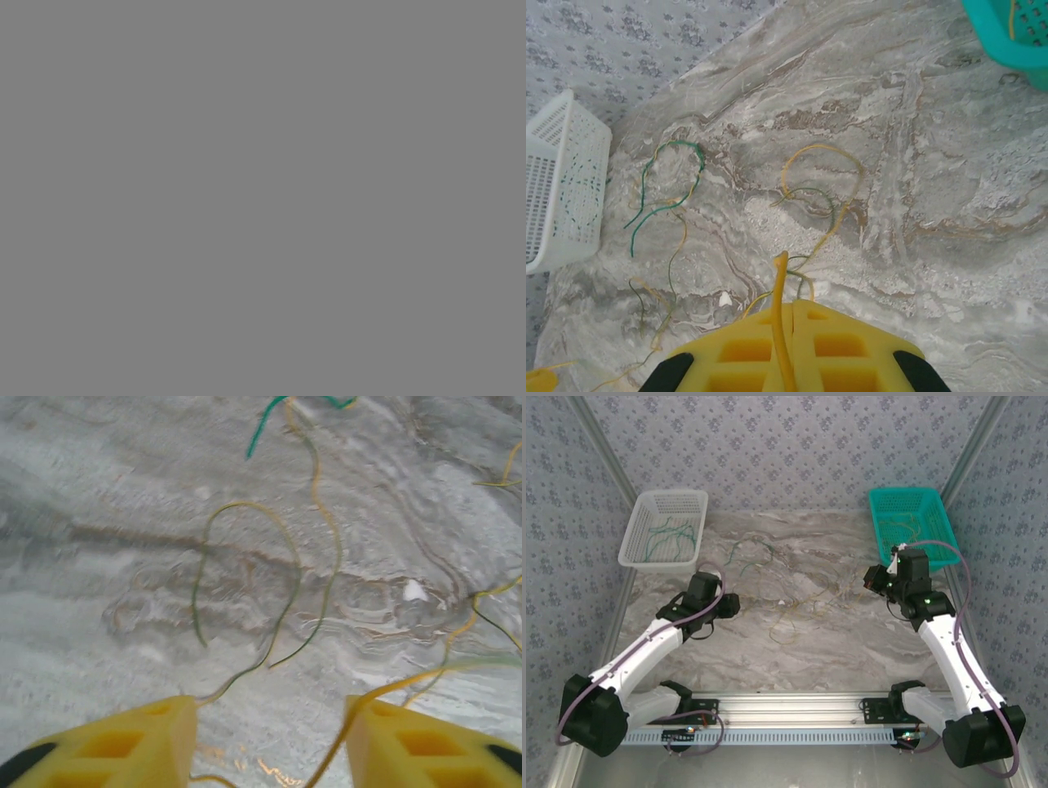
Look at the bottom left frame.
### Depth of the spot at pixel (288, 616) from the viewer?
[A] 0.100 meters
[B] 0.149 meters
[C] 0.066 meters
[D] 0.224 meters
[D]

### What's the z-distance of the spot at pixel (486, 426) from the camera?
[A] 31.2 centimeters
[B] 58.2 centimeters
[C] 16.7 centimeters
[A]

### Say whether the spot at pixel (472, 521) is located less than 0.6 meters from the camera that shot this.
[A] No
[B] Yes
[B]

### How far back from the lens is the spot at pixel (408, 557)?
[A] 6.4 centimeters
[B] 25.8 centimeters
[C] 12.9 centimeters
[B]

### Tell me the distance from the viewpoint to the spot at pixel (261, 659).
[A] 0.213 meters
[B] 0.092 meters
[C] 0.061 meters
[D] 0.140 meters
[A]

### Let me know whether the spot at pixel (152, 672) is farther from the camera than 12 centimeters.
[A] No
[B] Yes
[B]

